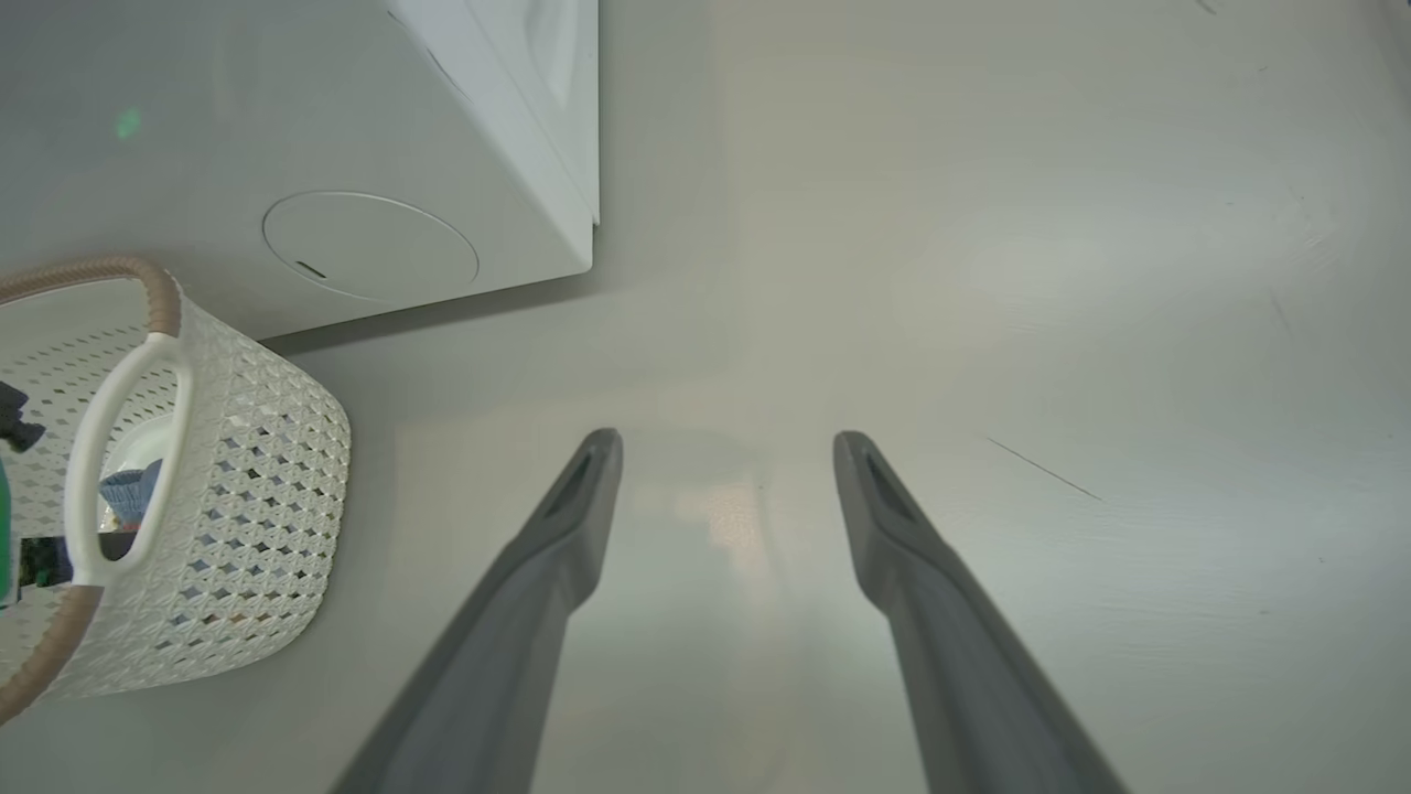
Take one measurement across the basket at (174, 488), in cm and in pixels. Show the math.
Physical span ≈ 20.4 cm
Opposite edges: (174, 281), (174, 682)
Span in pixels = 682 − 281 = 401 px
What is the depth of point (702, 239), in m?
0.396
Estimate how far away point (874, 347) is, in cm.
34.0
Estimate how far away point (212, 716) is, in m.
0.343
